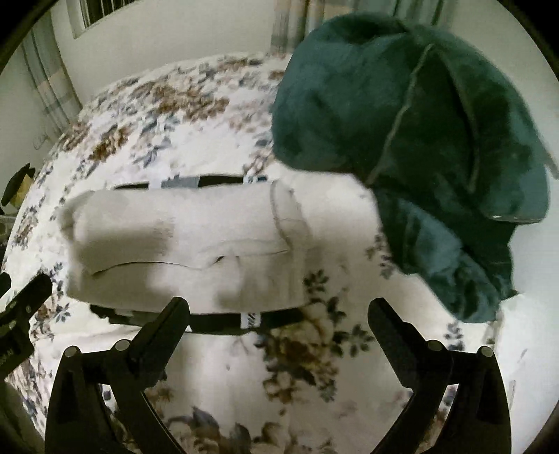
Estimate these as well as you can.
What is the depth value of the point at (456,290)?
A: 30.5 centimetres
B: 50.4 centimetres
A
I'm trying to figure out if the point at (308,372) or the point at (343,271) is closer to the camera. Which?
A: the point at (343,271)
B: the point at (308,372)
B
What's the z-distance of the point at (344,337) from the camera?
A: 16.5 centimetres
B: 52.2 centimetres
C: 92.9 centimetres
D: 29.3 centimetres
D
